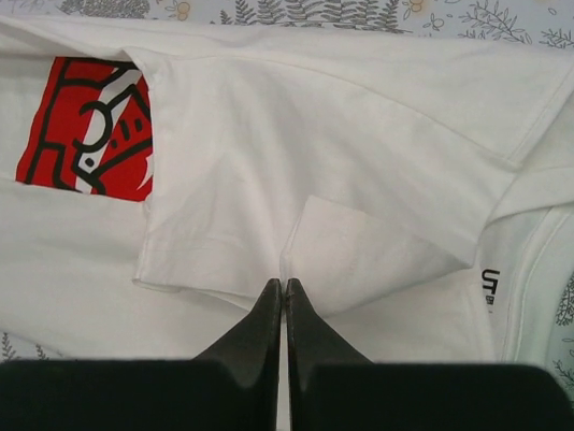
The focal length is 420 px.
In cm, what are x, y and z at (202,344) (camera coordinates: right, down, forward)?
(-6.0, 9.1, 29.5)

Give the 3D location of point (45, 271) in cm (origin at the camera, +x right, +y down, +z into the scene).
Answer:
(-19.6, 4.5, 33.9)

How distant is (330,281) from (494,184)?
0.127 m

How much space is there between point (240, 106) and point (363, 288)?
5.74 inches

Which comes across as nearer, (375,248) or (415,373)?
(415,373)

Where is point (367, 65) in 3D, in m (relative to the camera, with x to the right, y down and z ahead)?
(0.051, -0.095, 0.270)

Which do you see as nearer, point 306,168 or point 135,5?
point 306,168

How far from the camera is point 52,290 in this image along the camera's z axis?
33.4cm

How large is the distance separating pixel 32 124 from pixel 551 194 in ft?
1.310

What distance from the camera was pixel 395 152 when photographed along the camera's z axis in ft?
0.832

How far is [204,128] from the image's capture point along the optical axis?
0.274 metres

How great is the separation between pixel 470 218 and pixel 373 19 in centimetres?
16.0

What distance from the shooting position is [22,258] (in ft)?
1.138

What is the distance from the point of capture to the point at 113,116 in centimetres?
34.6

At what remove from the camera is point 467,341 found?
242 millimetres

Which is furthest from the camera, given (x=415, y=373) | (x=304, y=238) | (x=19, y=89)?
(x=19, y=89)

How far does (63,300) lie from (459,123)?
0.314 meters

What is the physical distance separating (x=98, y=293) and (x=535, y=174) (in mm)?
313

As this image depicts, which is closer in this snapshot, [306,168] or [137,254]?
[306,168]

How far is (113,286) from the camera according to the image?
0.321 metres

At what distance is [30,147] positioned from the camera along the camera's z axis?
0.364m

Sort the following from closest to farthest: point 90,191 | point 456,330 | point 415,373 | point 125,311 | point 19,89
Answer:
point 415,373 → point 456,330 → point 125,311 → point 90,191 → point 19,89

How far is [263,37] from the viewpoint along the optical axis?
0.293 m
